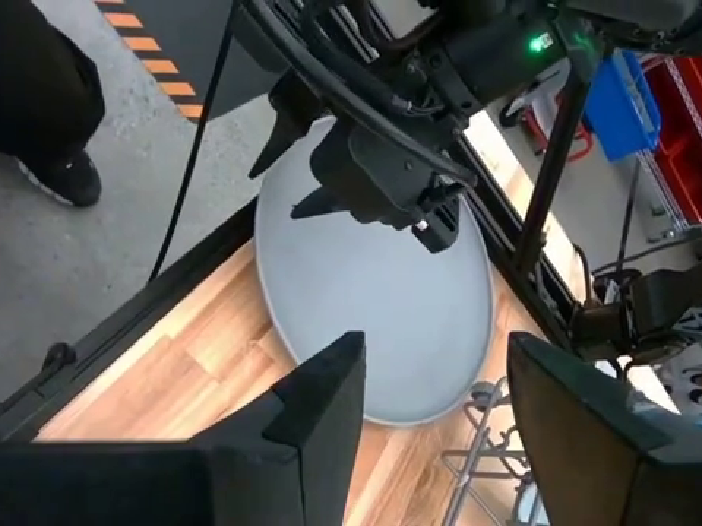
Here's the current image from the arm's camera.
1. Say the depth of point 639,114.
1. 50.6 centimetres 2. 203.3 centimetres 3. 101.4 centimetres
2
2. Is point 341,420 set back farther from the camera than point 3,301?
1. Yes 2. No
2
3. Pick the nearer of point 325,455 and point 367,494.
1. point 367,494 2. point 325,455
2
